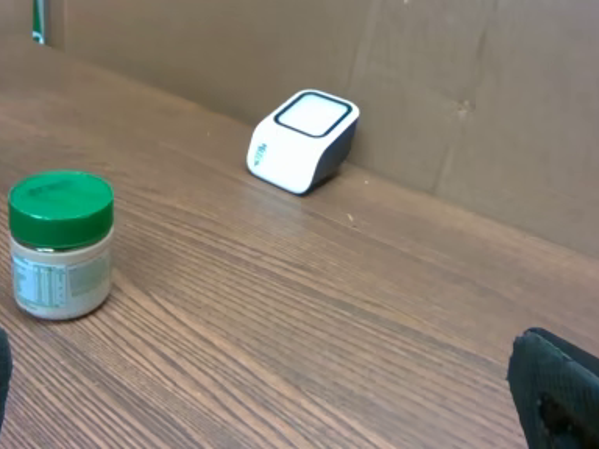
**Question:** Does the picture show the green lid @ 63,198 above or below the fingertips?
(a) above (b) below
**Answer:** a

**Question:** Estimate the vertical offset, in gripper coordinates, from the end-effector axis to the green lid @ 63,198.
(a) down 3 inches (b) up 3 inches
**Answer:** a

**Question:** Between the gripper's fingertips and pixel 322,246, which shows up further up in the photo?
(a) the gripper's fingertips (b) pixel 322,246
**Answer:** b

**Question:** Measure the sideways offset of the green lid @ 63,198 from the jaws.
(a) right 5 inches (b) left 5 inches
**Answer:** b

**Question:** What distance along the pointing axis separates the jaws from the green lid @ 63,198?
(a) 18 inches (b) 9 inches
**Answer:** b

